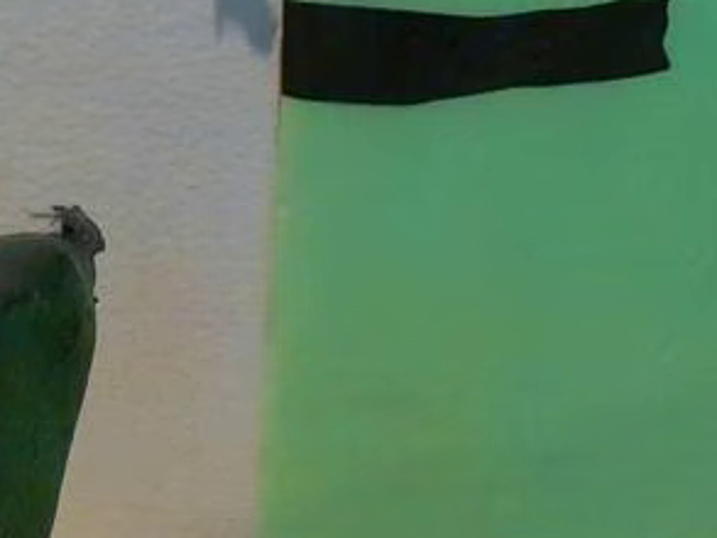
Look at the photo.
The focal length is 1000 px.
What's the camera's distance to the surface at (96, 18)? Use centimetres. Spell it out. Sixteen centimetres
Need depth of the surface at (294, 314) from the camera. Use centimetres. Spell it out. Twenty centimetres
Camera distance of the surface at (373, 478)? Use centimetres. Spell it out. Twenty-four centimetres
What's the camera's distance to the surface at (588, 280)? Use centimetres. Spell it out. Twenty centimetres
